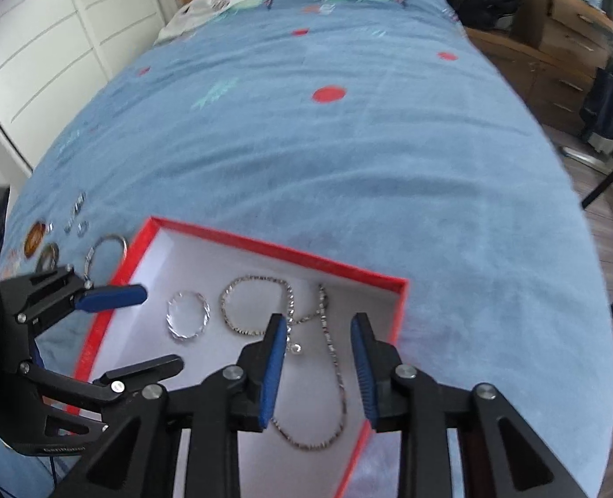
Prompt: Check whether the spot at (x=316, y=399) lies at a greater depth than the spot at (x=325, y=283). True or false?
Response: false

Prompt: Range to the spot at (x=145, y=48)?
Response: It's 1213 millimeters away.

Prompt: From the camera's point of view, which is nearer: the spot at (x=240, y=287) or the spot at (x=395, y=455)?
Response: It looks like the spot at (x=395, y=455) is nearer.

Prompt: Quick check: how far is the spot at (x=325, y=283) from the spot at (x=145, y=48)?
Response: 2052 millimeters or so.

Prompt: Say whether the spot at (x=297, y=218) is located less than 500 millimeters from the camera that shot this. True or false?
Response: true

